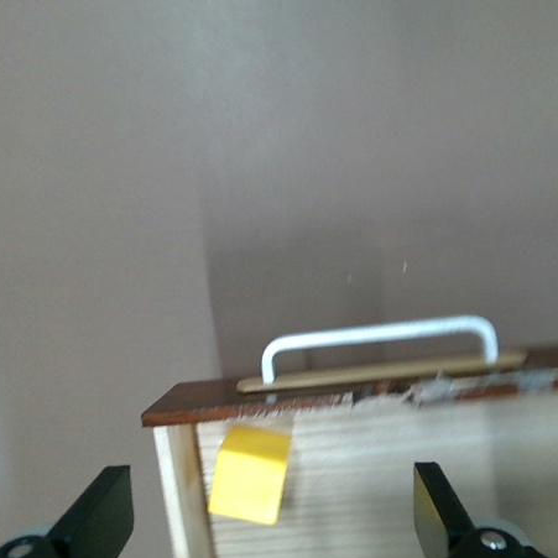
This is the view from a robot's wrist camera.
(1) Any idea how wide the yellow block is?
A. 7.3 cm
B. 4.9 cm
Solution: B
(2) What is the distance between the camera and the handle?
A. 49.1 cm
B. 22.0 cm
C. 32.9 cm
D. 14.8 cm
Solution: C
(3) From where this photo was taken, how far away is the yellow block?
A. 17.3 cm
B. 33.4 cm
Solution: B
